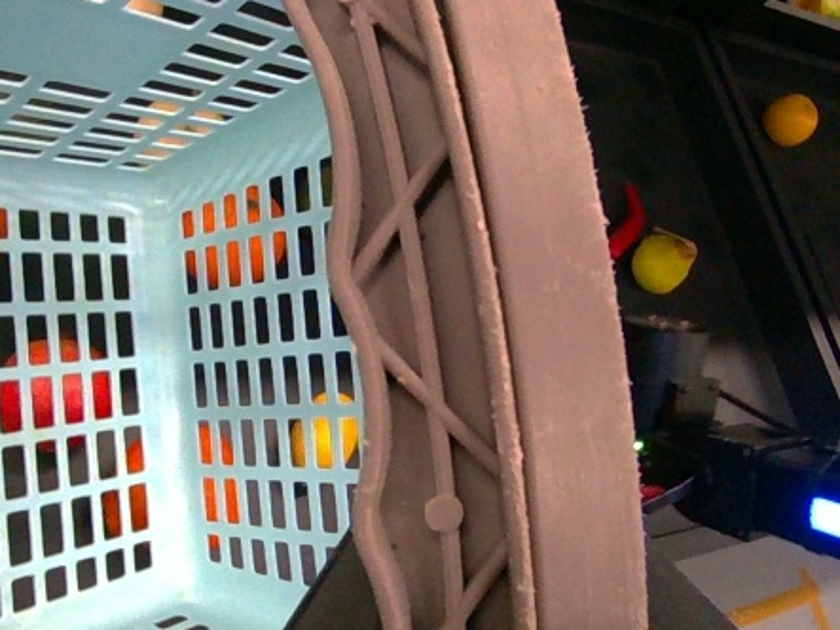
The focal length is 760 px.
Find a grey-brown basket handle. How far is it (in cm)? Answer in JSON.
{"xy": [473, 291], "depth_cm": 7.1}
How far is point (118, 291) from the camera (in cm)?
34.8
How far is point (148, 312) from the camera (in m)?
0.352
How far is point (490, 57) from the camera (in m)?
0.072
